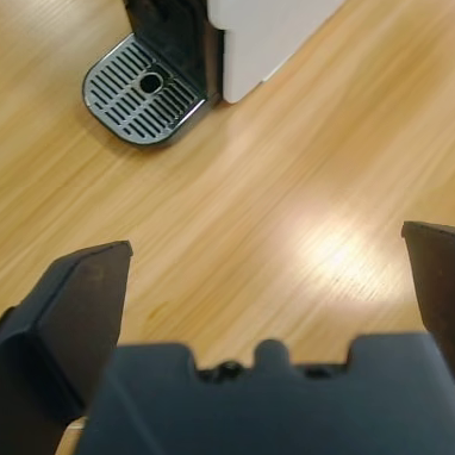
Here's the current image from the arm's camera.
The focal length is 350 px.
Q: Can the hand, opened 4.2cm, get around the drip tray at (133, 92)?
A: No.
